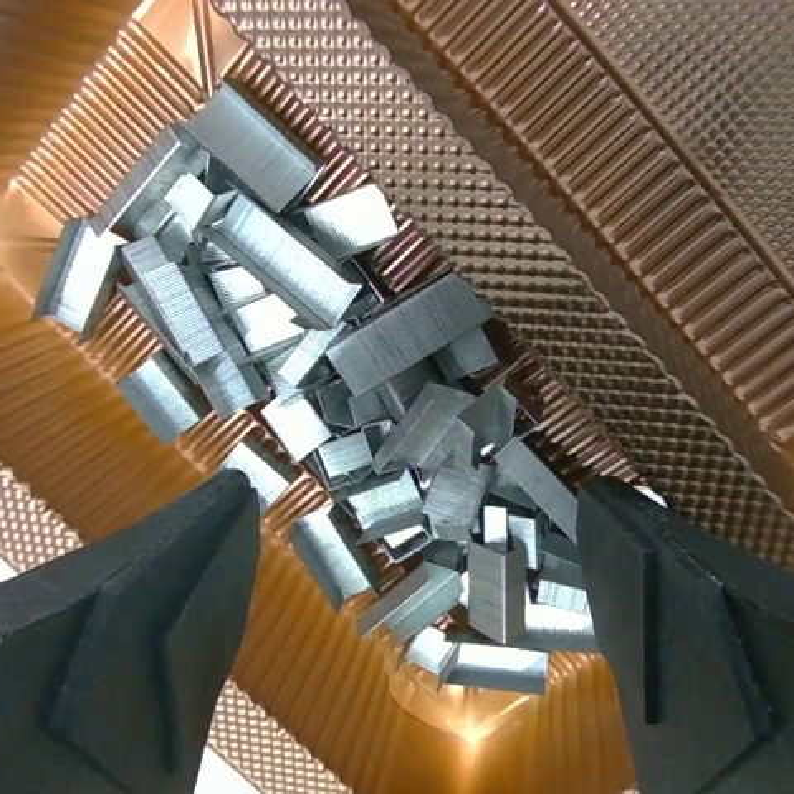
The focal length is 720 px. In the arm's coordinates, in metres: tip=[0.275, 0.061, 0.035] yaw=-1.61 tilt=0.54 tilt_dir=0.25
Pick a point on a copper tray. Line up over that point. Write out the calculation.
Copper tray: pixel (774, 205)
Where the gripper would land: (431, 447)
Error right in the image ≈ 0.069 m
Error up in the image ≈ 0.055 m
Image right, in the arm's axes = (cos(yaw), sin(yaw)) = (cos(-1.61), sin(-1.61)) = (-0.039, -0.999)
Image up, in the arm's axes = (-sin(yaw), cos(yaw)) = (0.999, -0.039)
Move = error right × image right + error up × image up = 0.069 × (-0.039, -0.999) + 0.055 × (0.999, -0.039) = (0.052, -0.071) m
New position = tip + move = (0.275, 0.061) + (0.052, -0.071) = (0.327, -0.010) m
Length of the move = √(0.052² + (-0.071)²) = 0.088 m
Lined up to begin with (within 0.02 m)? 0.088 ≥ 0.02, so no
